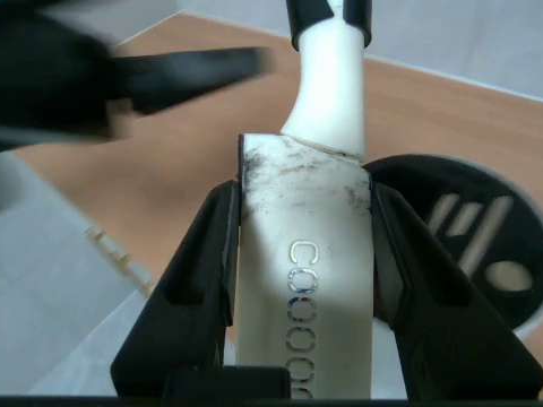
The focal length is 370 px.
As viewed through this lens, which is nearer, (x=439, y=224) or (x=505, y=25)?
(x=439, y=224)

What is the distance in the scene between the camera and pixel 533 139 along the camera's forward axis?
549mm

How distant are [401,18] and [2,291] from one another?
1.149 metres

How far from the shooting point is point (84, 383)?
4.063 ft

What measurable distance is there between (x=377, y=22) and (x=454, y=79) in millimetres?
178

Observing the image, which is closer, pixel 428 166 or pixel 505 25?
pixel 428 166

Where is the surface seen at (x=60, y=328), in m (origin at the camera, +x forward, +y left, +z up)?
(1.176, 0.671, -0.398)

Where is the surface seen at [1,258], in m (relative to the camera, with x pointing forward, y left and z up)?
(0.941, 0.686, -0.140)

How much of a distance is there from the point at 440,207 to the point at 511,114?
1.527ft

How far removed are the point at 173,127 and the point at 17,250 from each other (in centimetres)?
59.4

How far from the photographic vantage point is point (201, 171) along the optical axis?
612 millimetres

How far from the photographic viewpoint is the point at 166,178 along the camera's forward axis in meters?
0.615

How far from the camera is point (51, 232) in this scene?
1.006 m

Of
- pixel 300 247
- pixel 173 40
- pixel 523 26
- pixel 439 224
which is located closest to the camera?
pixel 300 247

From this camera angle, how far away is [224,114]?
28.28 inches

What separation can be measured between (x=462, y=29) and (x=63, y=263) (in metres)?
1.133

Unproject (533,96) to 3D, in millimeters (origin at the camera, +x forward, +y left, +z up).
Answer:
(599, -432, 176)

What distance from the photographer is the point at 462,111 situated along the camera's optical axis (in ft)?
2.033

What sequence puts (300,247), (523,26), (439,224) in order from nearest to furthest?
1. (300,247)
2. (439,224)
3. (523,26)

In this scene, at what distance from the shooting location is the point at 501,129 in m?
0.574

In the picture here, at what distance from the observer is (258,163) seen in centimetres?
13.9

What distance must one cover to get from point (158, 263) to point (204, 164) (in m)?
0.198

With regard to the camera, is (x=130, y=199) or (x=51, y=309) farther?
(x=51, y=309)
